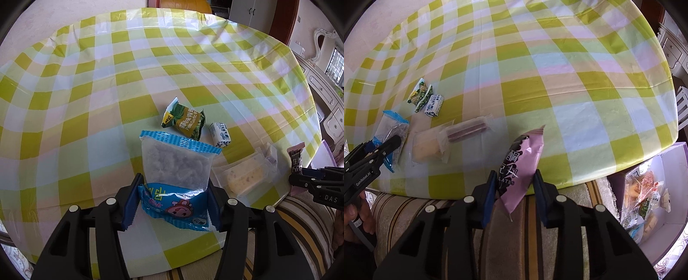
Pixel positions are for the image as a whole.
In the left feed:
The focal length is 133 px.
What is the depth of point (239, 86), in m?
0.27
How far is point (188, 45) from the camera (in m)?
0.35
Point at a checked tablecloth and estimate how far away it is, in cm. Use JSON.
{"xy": [107, 86], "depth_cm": 23.2}
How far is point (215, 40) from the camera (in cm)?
36.8
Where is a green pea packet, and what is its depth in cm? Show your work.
Position in the image: (185, 124)
Endpoints: (165, 110), (203, 126)
Size in pixels = sqrt((203 - 165)^2 + (126 - 110)^2) = 41 px
True size: about 5.5 cm
Depth = focal length * true size / size in pixels = 133 * 5.5 / 41 = 17.8 cm
